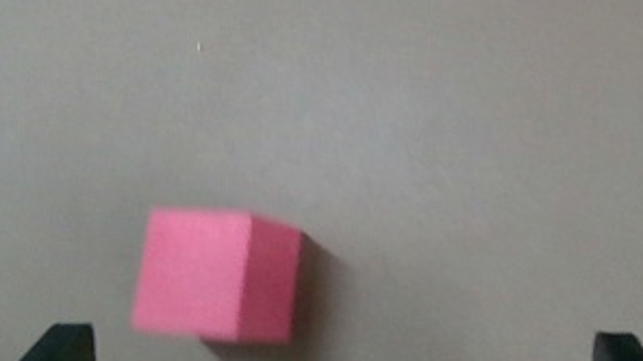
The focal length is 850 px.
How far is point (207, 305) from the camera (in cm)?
40.2
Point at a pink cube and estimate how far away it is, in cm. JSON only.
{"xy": [220, 268], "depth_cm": 40.7}
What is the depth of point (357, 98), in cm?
47.9
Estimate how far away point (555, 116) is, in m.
0.44
